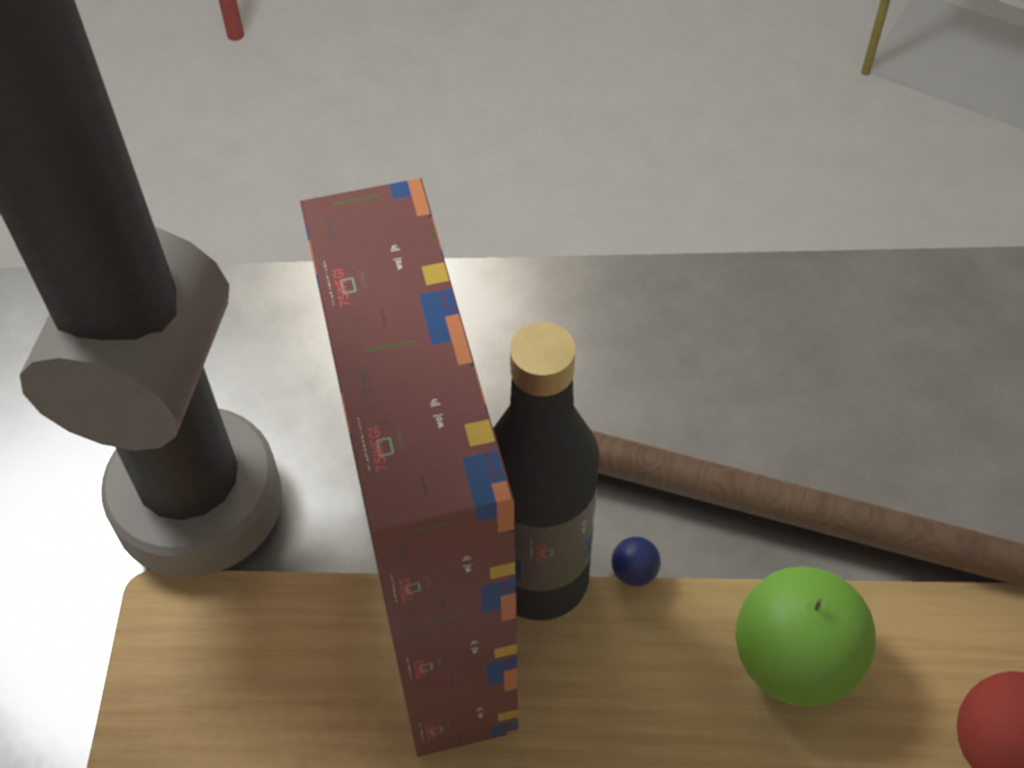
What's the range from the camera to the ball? Approximately 767 millimeters.
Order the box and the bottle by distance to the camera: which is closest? The box, I think.
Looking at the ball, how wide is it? About 29 millimeters across.
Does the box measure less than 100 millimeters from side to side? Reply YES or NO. YES.
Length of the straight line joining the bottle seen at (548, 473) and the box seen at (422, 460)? approx 131 millimeters
